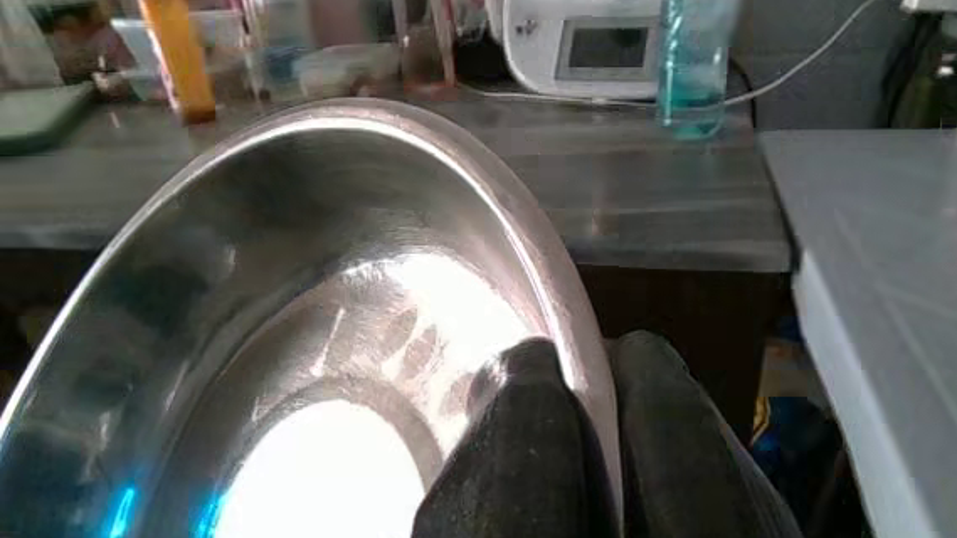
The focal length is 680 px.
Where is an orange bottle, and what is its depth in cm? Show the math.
Position in the image: (175, 49)
Edge pixels: (161, 61), (202, 48)
Span in the image = sqrt((202 - 161)**2 + (61 - 48)**2) = 43 px
Real span ~ 5.1 cm
Depth = focal length * real span / span in the image = 680 * 5.1 / 43 = 80.7 cm
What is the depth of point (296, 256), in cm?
16.2
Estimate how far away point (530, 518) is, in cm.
6.1
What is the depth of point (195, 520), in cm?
16.7
